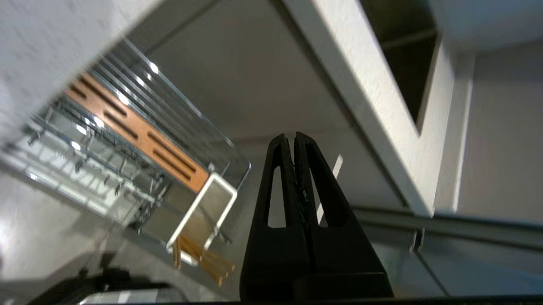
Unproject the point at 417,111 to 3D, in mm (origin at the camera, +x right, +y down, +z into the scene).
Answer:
(332, -99, 626)

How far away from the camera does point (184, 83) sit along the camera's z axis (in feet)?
2.016

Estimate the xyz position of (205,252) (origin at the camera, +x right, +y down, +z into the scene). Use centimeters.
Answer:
(-13.2, 19.5, 55.4)

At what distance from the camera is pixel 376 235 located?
0.731 meters

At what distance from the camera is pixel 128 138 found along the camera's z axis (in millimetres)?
475

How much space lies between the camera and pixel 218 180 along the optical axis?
0.578 meters

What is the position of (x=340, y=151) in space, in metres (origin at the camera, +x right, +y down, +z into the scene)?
(0.146, -0.008, 0.582)

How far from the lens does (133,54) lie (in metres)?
0.552

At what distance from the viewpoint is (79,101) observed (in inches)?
17.27

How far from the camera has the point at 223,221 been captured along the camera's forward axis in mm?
586

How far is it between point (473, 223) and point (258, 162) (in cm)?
49.8

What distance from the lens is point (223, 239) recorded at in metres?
0.574

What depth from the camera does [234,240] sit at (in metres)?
0.565
